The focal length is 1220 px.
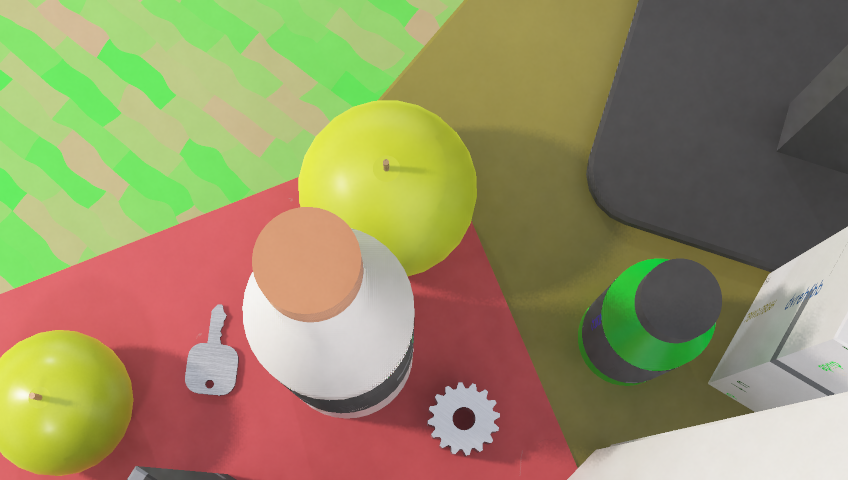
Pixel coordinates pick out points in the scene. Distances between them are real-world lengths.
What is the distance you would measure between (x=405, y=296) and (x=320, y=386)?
42 millimetres

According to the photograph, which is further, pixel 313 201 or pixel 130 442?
pixel 130 442

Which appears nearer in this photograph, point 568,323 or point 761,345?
point 761,345

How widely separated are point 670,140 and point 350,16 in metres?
0.74

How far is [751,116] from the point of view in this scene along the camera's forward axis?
0.58 meters

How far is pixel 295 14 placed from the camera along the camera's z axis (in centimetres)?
126.1

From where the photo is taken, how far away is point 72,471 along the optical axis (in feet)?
1.69

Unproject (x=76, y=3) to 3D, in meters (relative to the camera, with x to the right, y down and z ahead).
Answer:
(-0.359, -0.244, 1.260)

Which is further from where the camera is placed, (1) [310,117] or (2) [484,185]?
(1) [310,117]

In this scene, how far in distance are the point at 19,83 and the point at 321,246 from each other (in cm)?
99.7

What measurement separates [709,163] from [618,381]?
113 millimetres

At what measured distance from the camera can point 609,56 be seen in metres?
0.59

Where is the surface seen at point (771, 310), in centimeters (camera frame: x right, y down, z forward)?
(14.7, 3.0, 51.7)

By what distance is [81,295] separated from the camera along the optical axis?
0.56m

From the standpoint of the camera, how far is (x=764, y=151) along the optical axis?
574 mm

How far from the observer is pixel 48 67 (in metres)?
1.25

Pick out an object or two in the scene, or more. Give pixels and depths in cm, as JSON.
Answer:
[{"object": "key", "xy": [212, 361], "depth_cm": 55.7}]

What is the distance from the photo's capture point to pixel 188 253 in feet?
1.87
